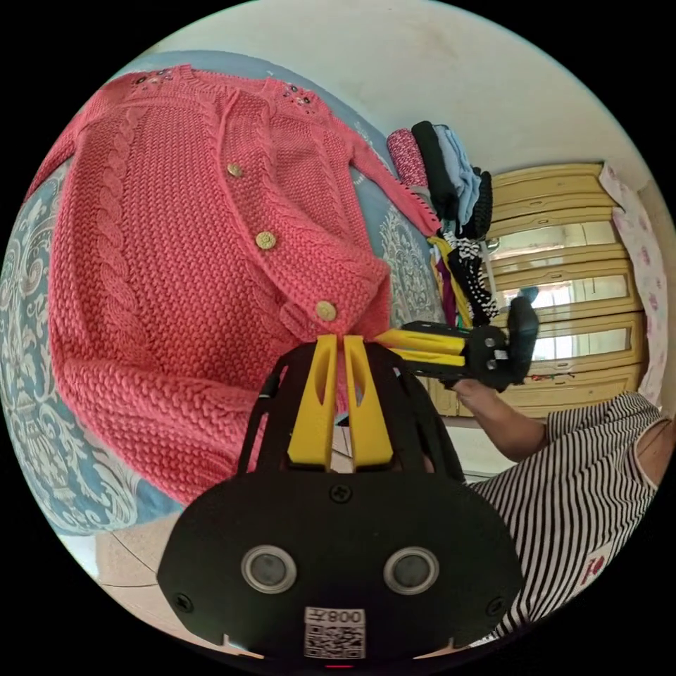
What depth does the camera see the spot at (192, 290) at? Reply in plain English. Around 128 millimetres.
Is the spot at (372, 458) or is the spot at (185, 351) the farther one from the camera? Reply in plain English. The spot at (185, 351) is more distant.
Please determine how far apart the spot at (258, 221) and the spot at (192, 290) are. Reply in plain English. Around 94 millimetres.
